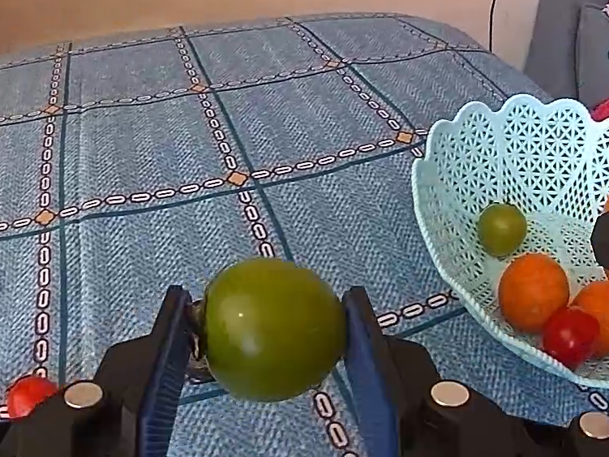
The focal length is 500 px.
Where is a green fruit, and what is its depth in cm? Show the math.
Location: (275, 324)
Endpoints: (203, 329), (345, 329)
Apparent size = 345 - 203 = 142 px
Real size ≈ 3.2 cm
Distance from the camera = focal length * real size / apparent size = 500 * 3.2 / 142 = 11.3 cm
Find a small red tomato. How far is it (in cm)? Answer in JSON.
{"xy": [27, 390], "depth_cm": 18.4}
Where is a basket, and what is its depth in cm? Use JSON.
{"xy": [545, 159], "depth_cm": 30.5}
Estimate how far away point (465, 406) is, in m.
0.07
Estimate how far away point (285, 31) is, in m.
0.53
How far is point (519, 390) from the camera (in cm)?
20.3
